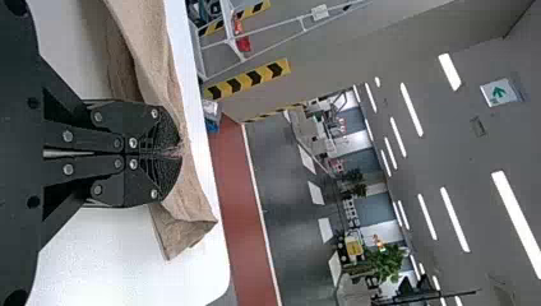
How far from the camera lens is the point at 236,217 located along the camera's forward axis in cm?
240.4

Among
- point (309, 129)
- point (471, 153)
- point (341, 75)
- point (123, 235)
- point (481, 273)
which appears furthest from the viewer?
point (309, 129)

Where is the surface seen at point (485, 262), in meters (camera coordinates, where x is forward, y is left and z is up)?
(4.535, -3.483, -1.824)

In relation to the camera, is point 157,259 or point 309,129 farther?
point 309,129

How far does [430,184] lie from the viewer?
252.35 inches

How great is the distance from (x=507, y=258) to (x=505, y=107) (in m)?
2.296

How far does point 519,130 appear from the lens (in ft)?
8.856

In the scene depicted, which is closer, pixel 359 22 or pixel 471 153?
pixel 359 22

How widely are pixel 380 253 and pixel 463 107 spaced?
5.767m

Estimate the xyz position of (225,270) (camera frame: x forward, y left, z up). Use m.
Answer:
(0.423, 0.076, -0.183)

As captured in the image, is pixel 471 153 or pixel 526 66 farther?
pixel 471 153

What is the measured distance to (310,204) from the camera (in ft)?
20.184

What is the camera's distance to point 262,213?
3.055 metres

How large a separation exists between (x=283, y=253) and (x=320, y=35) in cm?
247.9

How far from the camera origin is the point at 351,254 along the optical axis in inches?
311.54

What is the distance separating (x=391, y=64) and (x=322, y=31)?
816 millimetres

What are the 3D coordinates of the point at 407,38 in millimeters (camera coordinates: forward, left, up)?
(2244, -1084, 922)

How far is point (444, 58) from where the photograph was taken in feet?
12.203

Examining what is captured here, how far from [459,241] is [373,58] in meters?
5.048

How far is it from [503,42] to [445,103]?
1.792m

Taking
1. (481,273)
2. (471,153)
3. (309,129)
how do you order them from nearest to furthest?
(471,153) → (481,273) → (309,129)

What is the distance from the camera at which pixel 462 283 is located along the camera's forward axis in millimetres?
6194

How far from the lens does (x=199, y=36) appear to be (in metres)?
2.563
